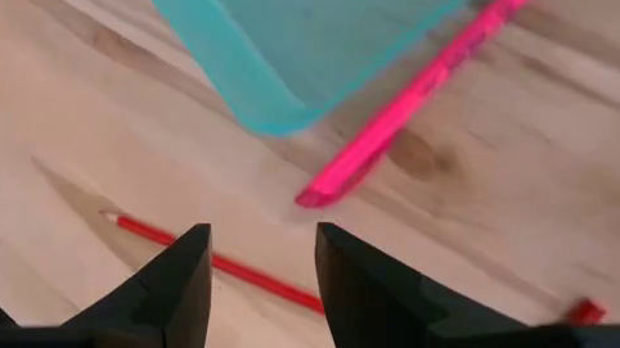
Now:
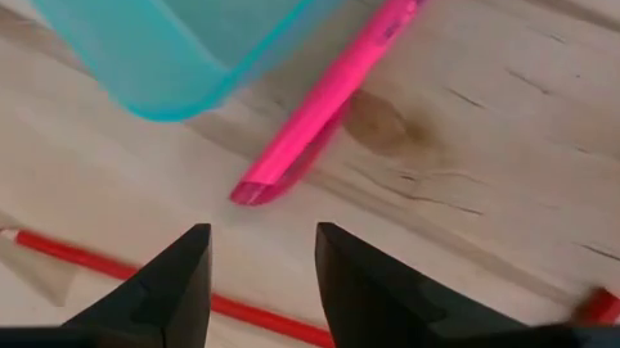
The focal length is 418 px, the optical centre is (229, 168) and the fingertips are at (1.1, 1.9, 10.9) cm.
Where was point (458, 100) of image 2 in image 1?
[478, 142]
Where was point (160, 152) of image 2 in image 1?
[243, 162]
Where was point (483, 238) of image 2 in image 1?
[493, 251]
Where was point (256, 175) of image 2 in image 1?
[316, 185]
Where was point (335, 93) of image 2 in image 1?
[386, 127]
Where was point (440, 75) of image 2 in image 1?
[465, 121]
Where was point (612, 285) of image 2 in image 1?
[595, 297]
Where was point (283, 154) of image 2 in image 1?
[340, 171]
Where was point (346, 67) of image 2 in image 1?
[395, 110]
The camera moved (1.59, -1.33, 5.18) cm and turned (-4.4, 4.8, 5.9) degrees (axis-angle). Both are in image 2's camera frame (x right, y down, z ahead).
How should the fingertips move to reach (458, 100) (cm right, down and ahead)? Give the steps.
Match in image 1: (478, 142)
Lens distortion: small
Without the rotation = (478, 142) rotated by (4.4, -4.8, -5.9) degrees = (430, 89)
Disparity in x = 430 - 458 = -28 px
Pixels from centre = 430 - 229 = 201 px
Depth = (focal length × move right - pixels from centre × move ahead) / disparity = (418 × 1.59 - 201 × 5.18) / (-28) = (664.62 - 1041.18) / (-28) = -376.56 / (-28) = 13.4 cm
Right of the camera = (x - centre x) × depth / focal length = (458 - 229) × 13.4 / 418 = 7.3 cm
Down from the camera = (y - centre y) × depth / focal length = (100 - 168) × 13.4 / 418 = -2.2 cm
Offset = (right, down, depth) - fingertips = (7.3, -2.2, 13.4) - (1.1, 1.9, 10.9) = (6.2, -4.1, 2.5) cm
Between the fingers? no
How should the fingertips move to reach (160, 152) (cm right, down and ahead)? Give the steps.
Match in image 1: (243, 162)
Lens distortion: small
Without the rotation = (243, 162) rotated by (4.4, -4.8, -5.9) degrees = (206, 130)
Disparity in x = 206 - 160 = 46 px
Pixels from centre = 206 - 229 = -23 px
Depth = (focal length × move right - pixels from centre × move ahead) / disparity = (418 × 1.59 - (-23) × 5.18) / 46 = (664.62 - (-119.14)) / 46 = 783.76 / 46 = 17.0 cm
Right of the camera = (x - centre x) × depth / focal length = (160 - 229) × 17.0 / 418 = -2.8 cm
Down from the camera = (y - centre y) × depth / focal length = (152 - 168) × 17.0 / 418 = -0.7 cm
Offset = (right, down, depth) - fingertips = (-2.8, -0.7, 17.0) - (1.1, 1.9, 10.9) = (-3.9, -2.6, 6.1) cm
Between the fingers? no
